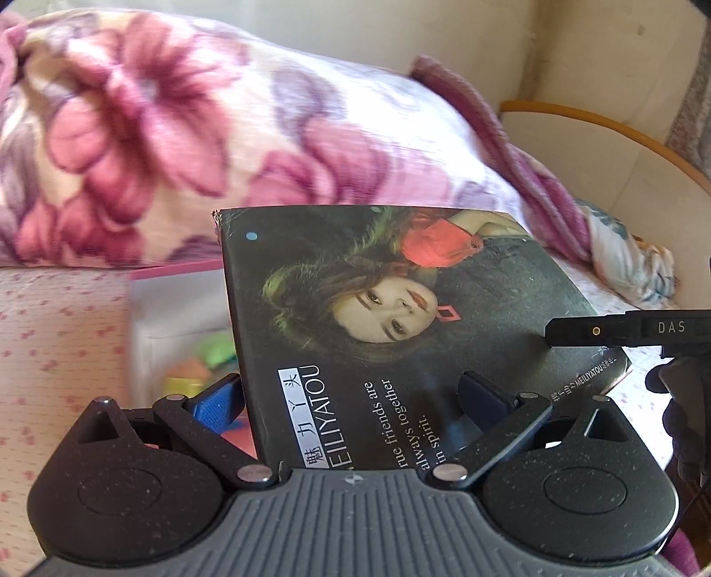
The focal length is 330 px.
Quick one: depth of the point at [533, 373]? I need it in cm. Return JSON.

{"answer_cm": 16.1}

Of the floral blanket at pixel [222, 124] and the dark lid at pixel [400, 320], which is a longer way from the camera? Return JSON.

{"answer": "floral blanket"}

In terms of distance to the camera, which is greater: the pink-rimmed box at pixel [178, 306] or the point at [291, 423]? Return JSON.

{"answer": "pink-rimmed box at pixel [178, 306]"}

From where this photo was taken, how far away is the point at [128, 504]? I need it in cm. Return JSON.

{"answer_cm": 4.3}

